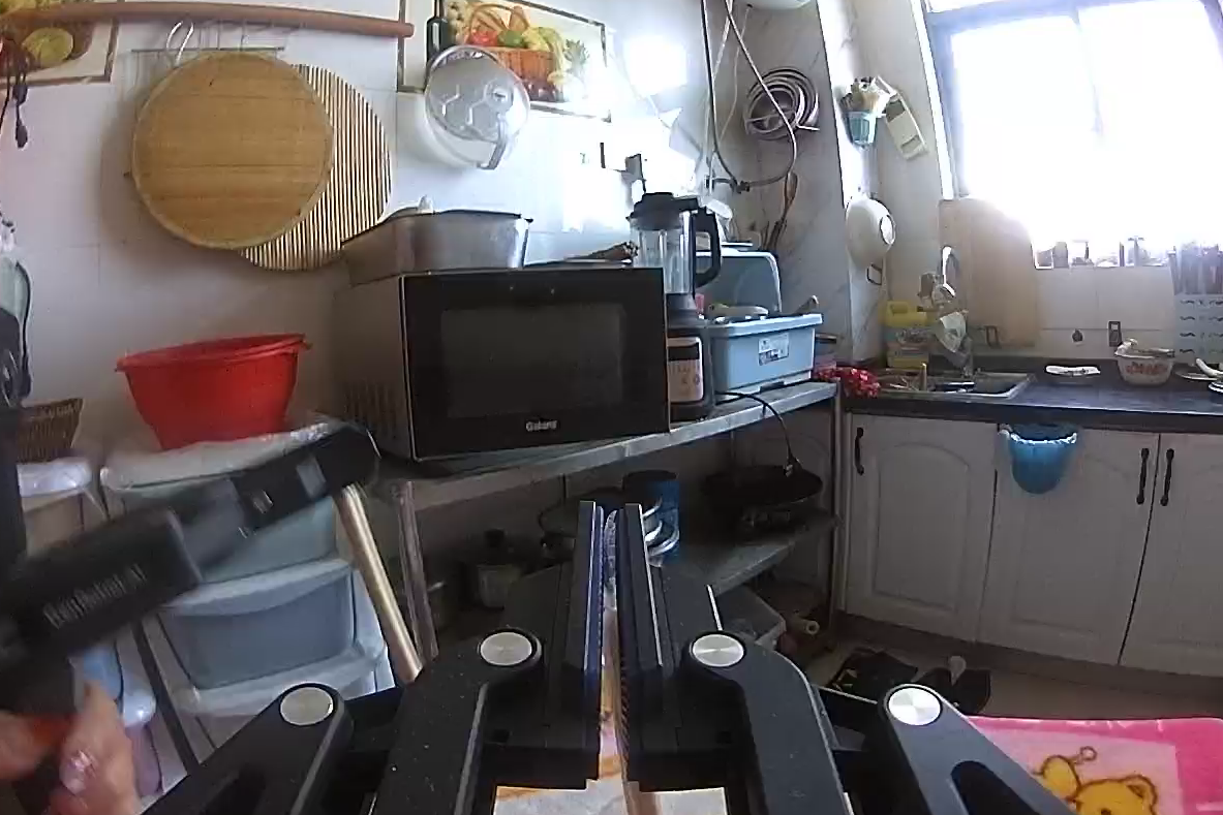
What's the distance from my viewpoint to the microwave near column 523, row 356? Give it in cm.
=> 89 cm
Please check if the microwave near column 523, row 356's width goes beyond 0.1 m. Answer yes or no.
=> yes
